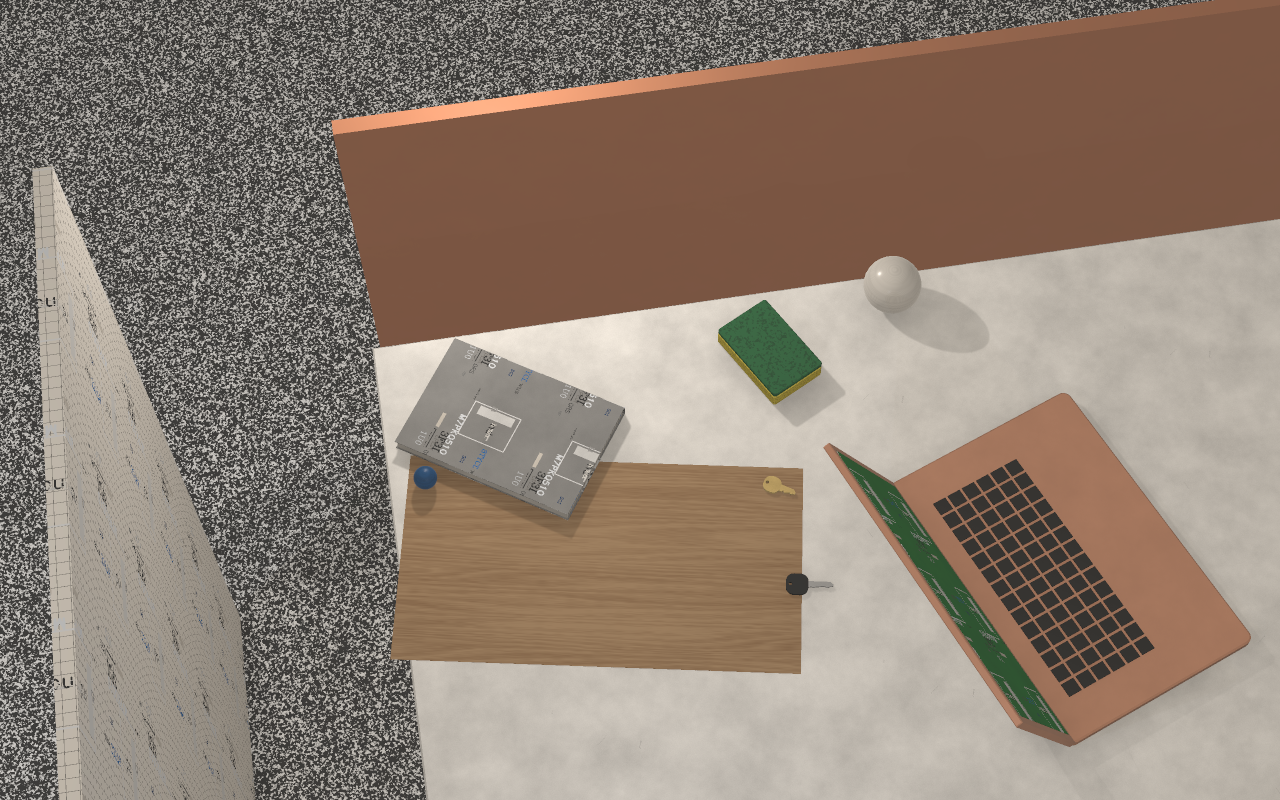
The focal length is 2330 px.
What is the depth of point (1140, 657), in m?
2.49
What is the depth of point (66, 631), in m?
2.07
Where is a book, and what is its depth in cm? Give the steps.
Location: (510, 428)
Edges: (424, 391), (597, 464)
Apparent size = sqrt((597 - 424)^2 + (464 - 391)^2) = 188 px
True size: about 21.7 cm
Depth = focal length * true size / apparent size = 2330 * 21.7 / 188 = 268.9 cm
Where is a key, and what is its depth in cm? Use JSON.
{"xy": [802, 584], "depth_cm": 254.7}
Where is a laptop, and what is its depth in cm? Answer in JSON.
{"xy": [1052, 571], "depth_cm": 254.1}
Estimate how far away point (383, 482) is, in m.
3.42
